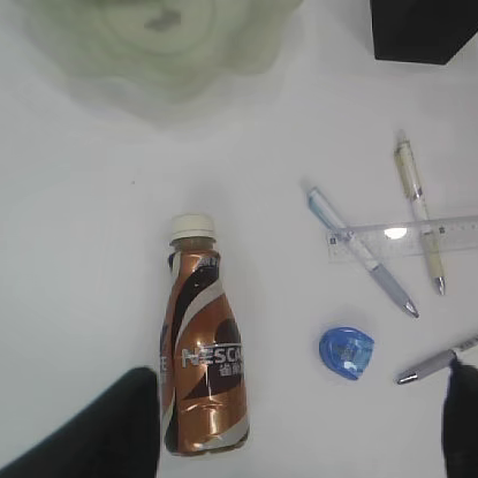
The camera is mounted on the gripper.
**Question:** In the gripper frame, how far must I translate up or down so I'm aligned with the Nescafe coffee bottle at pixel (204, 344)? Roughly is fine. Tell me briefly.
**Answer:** Move 12 centimeters down.

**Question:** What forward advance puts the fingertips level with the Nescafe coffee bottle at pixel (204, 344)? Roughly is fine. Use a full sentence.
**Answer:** Along where the gripper points, the separation between its tips and the Nescafe coffee bottle at pixel (204, 344) is 23 centimeters.

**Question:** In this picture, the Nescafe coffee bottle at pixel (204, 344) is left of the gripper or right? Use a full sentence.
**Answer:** With respect to the fingers, the Nescafe coffee bottle at pixel (204, 344) is located on the left.

